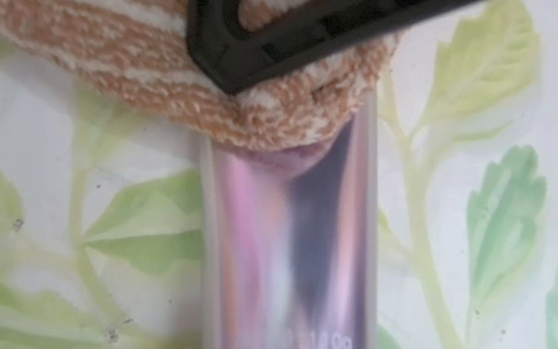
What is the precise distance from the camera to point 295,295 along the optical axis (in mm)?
84

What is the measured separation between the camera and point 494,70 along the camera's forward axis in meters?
0.129

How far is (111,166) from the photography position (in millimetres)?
110

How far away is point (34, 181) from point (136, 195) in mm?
24

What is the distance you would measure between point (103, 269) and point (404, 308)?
0.242 ft

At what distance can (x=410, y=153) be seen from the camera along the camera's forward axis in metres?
0.119

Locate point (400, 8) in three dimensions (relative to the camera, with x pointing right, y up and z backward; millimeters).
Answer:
(18, 23, -65)

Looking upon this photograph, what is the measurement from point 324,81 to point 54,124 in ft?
0.226

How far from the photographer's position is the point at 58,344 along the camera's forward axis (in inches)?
3.96

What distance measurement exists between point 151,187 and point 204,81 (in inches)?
1.20

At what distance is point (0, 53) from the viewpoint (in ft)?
0.375

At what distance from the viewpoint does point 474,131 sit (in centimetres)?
12.3

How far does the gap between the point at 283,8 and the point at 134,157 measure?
0.168 ft

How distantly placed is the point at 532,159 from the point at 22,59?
0.463 feet

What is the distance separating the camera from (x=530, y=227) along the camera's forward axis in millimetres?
118

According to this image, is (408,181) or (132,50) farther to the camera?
(408,181)

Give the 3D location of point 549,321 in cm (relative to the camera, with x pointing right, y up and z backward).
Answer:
(7.1, -3.6, -11.2)

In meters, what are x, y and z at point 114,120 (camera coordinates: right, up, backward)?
(-0.041, 0.013, -0.113)

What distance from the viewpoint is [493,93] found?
0.127 metres
